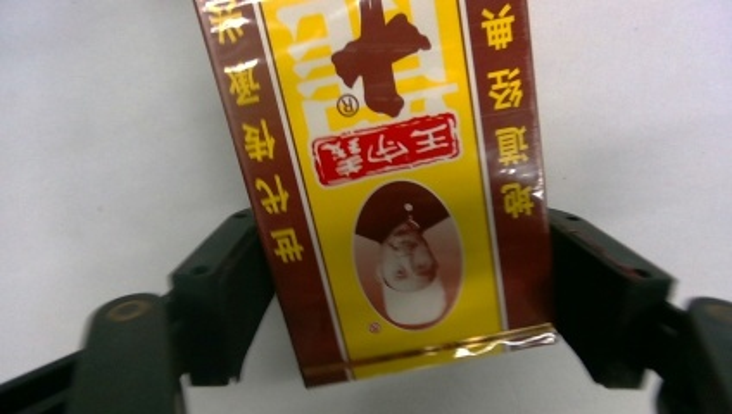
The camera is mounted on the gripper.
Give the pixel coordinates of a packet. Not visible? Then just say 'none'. 380,173
